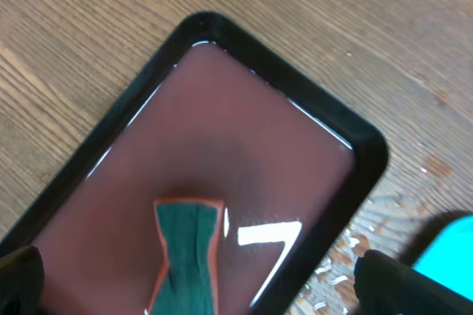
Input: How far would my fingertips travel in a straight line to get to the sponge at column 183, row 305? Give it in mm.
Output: Approximately 161 millimetres.
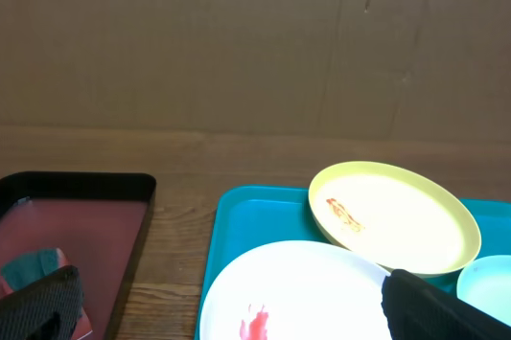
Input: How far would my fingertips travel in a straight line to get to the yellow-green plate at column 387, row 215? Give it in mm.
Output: Approximately 350 millimetres.
